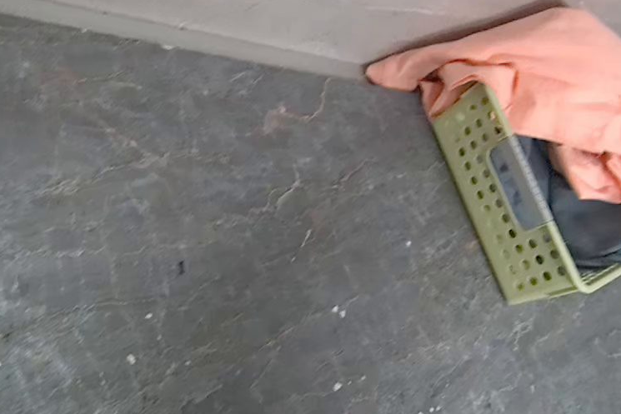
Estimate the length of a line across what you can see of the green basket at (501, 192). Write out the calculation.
Physical size ≈ 20.3 cm
Edges: (435, 119), (577, 291)
Apparent size = √((577 - 435)² + (291 - 119)²) = 223 px
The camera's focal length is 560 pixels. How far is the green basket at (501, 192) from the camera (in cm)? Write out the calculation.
Depth = focal length × physical size / apparent size = 560 × 20.3 / 223 = 51.0 cm
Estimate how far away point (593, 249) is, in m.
0.553
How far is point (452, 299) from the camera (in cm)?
51.3
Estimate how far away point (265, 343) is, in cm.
39.1
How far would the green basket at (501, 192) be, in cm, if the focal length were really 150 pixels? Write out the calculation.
Depth = focal length × physical size / apparent size = 150 × 20.3 / 223 = 13.7 cm
